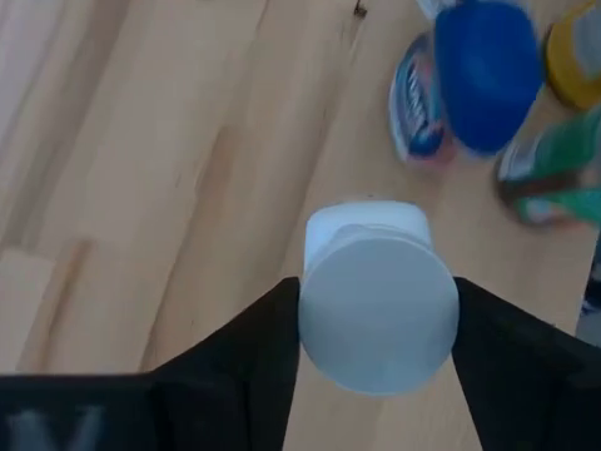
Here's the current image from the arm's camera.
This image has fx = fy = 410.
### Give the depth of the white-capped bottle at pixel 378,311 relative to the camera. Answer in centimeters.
Looks like 9.3 cm.

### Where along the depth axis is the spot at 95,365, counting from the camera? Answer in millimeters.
363 mm.

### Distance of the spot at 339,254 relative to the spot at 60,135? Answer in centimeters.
Somewhere around 36.4 cm.

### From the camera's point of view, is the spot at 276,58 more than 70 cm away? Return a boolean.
False

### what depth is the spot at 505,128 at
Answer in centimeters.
It's 16.8 cm away.

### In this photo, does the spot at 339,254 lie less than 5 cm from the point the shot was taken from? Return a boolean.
False

